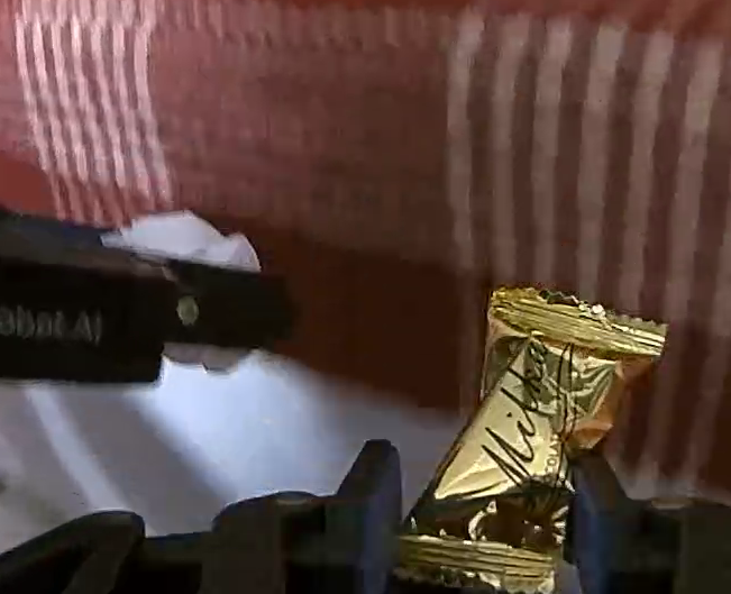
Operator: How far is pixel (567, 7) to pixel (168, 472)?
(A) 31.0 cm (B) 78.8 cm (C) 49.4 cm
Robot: C
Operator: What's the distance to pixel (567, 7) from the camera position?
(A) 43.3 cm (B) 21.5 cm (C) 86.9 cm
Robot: B
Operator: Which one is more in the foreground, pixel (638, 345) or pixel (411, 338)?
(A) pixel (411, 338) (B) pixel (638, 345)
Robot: B
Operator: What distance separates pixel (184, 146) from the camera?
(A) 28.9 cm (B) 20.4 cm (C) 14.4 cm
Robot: A
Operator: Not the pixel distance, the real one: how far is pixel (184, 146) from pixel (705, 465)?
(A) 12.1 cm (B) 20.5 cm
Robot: B
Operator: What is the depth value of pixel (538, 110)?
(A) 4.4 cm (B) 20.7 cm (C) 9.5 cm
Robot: B
